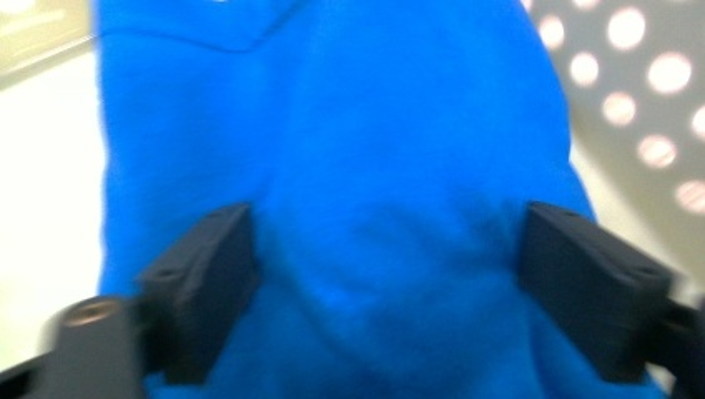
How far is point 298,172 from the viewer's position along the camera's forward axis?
8.6cm

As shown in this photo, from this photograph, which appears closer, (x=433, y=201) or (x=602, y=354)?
(x=602, y=354)

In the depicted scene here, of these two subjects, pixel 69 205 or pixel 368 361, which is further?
pixel 69 205

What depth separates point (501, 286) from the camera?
8.5cm

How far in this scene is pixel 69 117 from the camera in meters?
0.119

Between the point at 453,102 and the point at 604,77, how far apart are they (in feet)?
0.163

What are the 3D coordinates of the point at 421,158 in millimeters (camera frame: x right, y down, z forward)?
(16, -10, 86)

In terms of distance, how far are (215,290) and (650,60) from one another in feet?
0.379

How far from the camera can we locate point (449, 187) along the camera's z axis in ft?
0.282

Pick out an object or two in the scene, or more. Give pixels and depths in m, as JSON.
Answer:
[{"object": "perforated basket wall", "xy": [632, 85], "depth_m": 0.096}, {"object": "blue cloth", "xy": [374, 125], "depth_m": 0.087}]

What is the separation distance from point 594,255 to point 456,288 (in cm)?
2.8

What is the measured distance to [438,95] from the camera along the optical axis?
0.294 ft

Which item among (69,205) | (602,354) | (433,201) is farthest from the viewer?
(69,205)

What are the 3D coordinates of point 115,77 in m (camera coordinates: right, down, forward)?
(-0.060, -0.031, 0.090)

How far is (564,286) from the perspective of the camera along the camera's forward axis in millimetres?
73

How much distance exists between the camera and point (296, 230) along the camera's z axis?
83mm

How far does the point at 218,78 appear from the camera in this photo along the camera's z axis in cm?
9.5

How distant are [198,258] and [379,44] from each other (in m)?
0.065
